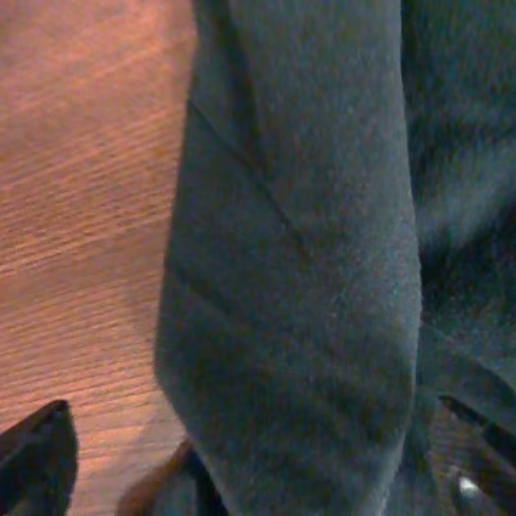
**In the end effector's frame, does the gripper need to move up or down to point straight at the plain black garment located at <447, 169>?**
up

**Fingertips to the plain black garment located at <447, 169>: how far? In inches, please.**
3.5

